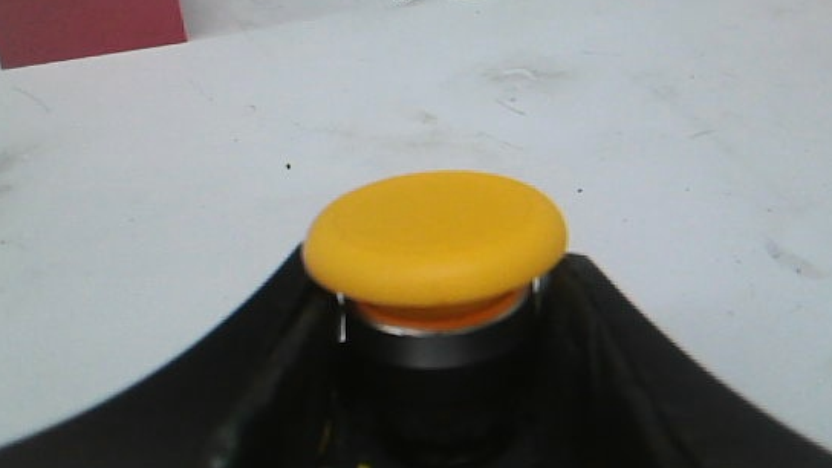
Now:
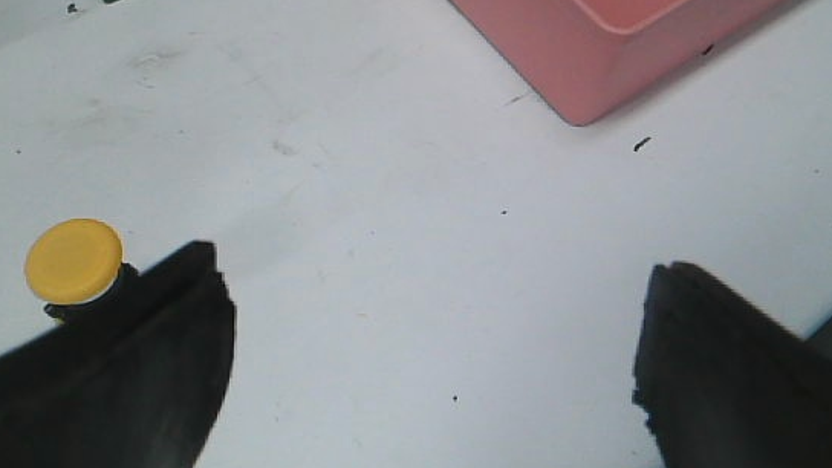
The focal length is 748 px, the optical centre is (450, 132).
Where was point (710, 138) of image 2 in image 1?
out of view
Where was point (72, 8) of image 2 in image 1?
out of view
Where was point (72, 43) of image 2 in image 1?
[397, 34]
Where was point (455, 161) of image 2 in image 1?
out of view
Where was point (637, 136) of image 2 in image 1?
out of view
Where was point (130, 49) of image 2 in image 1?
[487, 57]
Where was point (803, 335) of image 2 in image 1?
out of view
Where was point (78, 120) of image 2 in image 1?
[397, 138]
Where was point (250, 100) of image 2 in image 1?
[703, 163]
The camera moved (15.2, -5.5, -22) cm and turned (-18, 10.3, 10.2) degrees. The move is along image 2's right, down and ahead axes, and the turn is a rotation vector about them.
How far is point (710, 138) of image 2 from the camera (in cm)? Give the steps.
Same point in image 1: out of view, so can't triangulate
Depth by eye ≈ 46.8 cm
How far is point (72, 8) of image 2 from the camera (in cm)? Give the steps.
Same point in image 1: out of view, so can't triangulate
Depth by eye ≈ 48.0 cm
